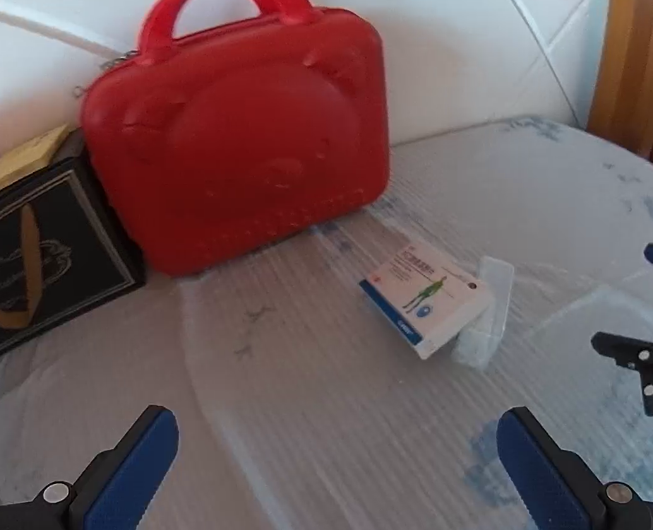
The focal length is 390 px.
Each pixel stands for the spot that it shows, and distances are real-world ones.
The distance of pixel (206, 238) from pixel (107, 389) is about 183 mm.
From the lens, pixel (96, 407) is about 312 mm away.
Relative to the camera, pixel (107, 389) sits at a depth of 326 mm.
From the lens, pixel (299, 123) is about 334 mm away.
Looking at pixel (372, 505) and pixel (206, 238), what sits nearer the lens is pixel (372, 505).
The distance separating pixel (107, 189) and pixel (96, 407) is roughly 208 mm.
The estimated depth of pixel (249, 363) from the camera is 336 mm.
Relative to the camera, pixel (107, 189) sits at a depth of 316 mm.
